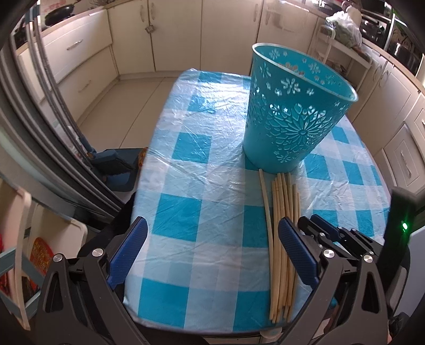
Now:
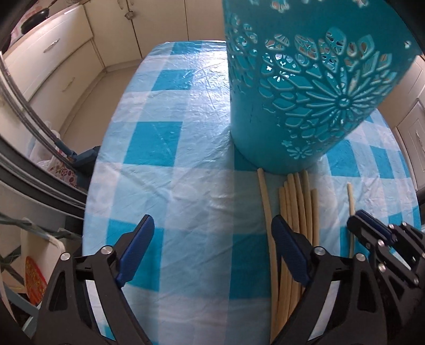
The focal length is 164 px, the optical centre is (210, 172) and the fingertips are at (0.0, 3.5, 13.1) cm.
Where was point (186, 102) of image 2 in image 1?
[213, 123]
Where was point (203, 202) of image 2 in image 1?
[226, 185]
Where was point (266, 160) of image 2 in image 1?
[264, 163]
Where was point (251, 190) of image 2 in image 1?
[255, 181]
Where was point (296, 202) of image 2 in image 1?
[282, 191]
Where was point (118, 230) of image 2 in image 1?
[168, 200]
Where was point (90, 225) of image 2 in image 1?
[143, 197]
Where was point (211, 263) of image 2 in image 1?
[231, 221]
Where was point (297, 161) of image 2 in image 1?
[283, 164]
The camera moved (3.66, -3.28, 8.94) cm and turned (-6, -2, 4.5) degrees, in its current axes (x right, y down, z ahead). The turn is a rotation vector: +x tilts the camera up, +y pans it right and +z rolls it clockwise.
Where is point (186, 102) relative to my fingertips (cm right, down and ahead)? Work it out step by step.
Match in image 1: (213, 123)
Lens distortion: too large to triangulate
Depth ~ 18.4 cm
Right of the camera ~ -3.0 cm
Down from the camera ~ -8.5 cm
From the fingertips = (right, down, depth) - fingertips = (-3.0, -8.5, 18.4) - (0.0, 3.5, 13.1) = (-3.0, -12.0, 5.3) cm
Would closing now pinch that exact spot? no
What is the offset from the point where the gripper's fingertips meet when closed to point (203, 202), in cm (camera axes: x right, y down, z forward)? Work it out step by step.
Match in image 1: (226, 185)
Lens distortion: small
With the camera's turn undone = (226, 185) rotated by (6, 2, -4.5) degrees = (232, 166)
Shift in y = 166 - 202 = -36 px
Pixels from centre = 166 - 172 = -6 px
Depth = (focal length * move down - pixels from centre * move ahead) / shift = (164 * (-3.28) - (-6) * 8.94) / (-36) = (-537.92 - (-53.64)) / (-36) = -484.28 / (-36) = 13.5 cm
Right of the camera = (x - centre x) * depth / focal length = (203 - 210) * 13.5 / 164 = -0.6 cm
Down from the camera = (y - centre y) * depth / focal length = (202 - 172) * 13.5 / 164 = 2.5 cm
From the fingertips = (right, down, depth) - fingertips = (-0.6, 2.5, 13.5) - (0.0, 3.5, 13.1) = (-0.6, -1.0, 0.4) cm
Would closing now pinch that exact spot? maybe
